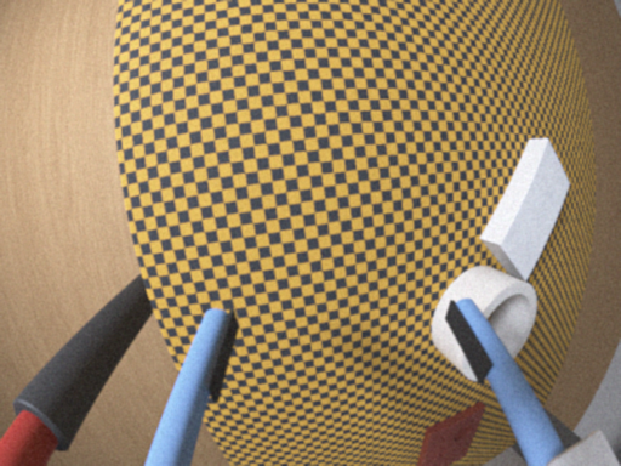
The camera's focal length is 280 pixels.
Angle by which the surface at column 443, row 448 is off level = 2 degrees
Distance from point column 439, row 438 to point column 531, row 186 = 310mm
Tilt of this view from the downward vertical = 15 degrees
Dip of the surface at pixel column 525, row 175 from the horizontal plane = 89 degrees
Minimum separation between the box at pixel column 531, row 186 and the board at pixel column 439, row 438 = 189mm
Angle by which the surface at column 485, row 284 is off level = 90 degrees
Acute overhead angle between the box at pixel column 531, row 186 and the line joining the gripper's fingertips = 52 degrees
